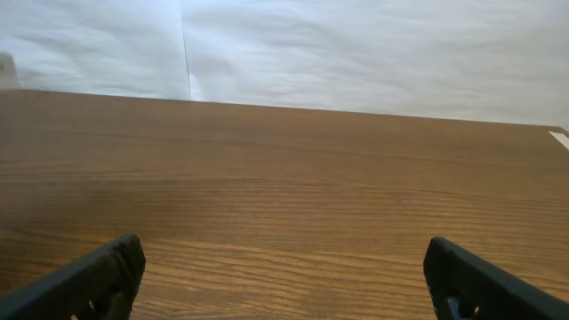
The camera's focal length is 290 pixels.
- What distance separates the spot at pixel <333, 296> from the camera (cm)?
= 26.8
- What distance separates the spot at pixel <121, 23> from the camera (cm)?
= 56.3
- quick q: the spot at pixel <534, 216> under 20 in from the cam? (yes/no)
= Yes.
